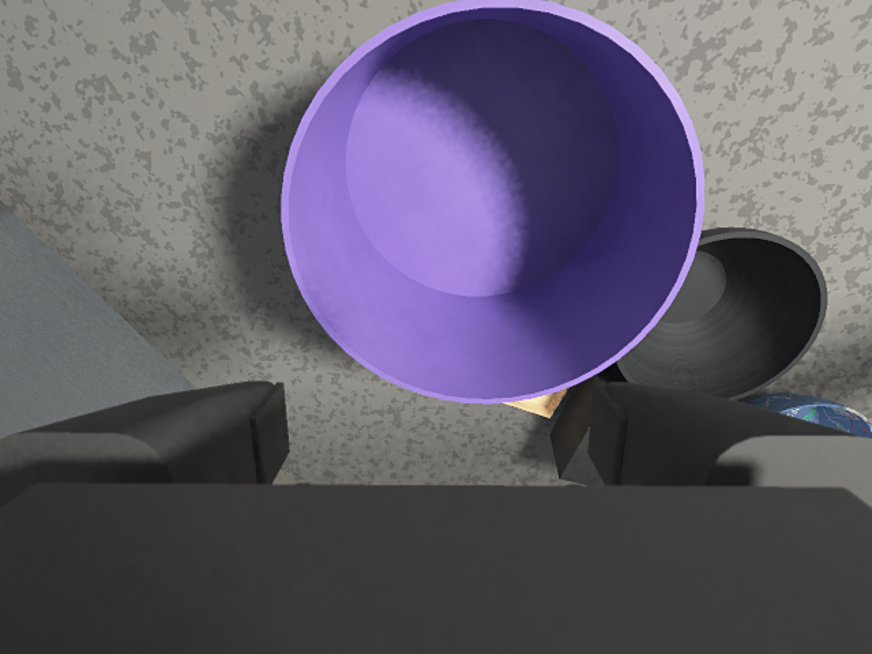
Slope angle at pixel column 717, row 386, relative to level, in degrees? 75
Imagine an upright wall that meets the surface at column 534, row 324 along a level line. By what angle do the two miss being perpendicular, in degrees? 88
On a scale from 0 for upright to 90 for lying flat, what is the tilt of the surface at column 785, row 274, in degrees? 26
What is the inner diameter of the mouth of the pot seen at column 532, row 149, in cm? 19.0
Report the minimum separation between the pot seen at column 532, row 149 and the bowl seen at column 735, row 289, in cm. 1.3
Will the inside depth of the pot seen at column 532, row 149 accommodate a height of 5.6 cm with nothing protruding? Yes
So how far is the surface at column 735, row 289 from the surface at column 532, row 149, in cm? 18.7
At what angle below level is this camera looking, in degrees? 59
